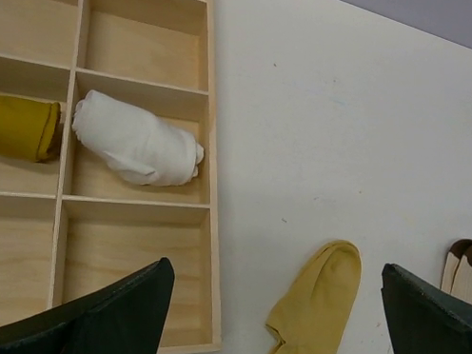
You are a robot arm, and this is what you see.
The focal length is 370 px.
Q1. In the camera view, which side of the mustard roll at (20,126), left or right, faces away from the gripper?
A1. Left.

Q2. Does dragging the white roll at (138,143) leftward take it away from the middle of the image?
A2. Yes.

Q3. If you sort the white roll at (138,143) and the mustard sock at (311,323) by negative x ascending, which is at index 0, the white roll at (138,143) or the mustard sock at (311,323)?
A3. The mustard sock.

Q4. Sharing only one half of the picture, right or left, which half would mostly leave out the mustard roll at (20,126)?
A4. Right.

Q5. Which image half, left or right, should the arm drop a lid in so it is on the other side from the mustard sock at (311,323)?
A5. Left.

